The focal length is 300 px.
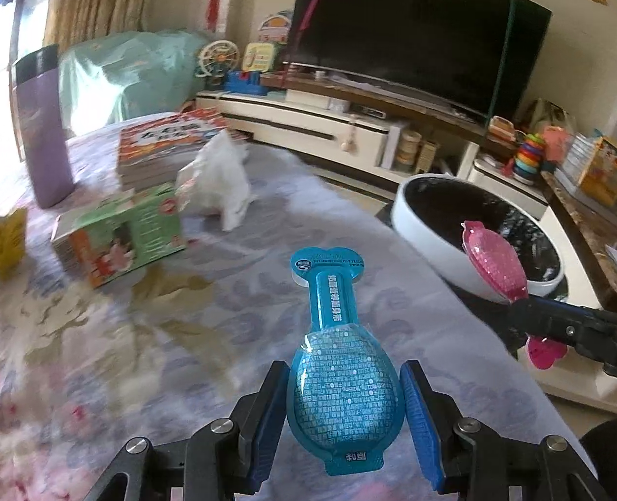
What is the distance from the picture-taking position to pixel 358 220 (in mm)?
258

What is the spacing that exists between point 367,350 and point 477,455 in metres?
0.057

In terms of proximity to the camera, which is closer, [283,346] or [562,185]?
[283,346]

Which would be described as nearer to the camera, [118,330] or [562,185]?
[118,330]

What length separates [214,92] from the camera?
148.5cm

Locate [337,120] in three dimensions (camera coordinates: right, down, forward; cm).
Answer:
(11.4, -58.7, 127.0)

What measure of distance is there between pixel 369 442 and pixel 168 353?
0.390 feet

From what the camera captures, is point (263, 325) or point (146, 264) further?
point (146, 264)

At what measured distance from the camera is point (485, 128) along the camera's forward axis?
1058 mm

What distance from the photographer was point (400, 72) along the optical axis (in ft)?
3.912

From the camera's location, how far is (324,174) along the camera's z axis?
140.5 centimetres

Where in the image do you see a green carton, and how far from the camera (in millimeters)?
[122,236], 182 millimeters

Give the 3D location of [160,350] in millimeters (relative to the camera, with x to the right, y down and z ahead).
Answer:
(-85, 53, 150)

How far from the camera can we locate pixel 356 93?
119.5 centimetres

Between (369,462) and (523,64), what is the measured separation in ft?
4.830

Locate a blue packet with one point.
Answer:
(340, 348)

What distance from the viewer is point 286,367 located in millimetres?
108

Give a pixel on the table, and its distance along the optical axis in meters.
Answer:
(97,348), 0.143 meters

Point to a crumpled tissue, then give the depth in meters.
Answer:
(220,187), 0.230 meters

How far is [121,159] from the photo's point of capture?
0.279 m

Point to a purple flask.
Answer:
(43, 128)

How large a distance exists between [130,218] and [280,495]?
0.187m
